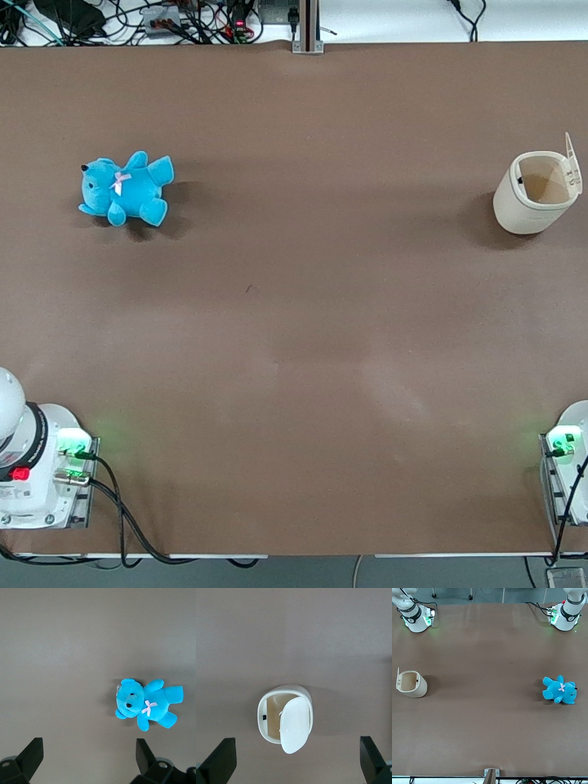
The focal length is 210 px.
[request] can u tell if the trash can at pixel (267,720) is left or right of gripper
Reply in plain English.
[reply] Easy: left.
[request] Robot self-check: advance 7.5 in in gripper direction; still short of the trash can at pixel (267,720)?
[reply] Yes.
